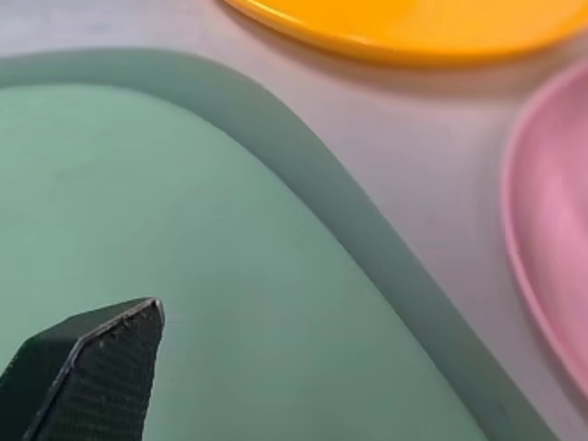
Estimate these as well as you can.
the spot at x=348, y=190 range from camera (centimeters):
21.8
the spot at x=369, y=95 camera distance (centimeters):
25.1
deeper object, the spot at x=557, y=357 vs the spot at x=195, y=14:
spot at x=195, y=14
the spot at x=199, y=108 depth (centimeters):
23.7
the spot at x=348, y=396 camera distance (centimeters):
16.6
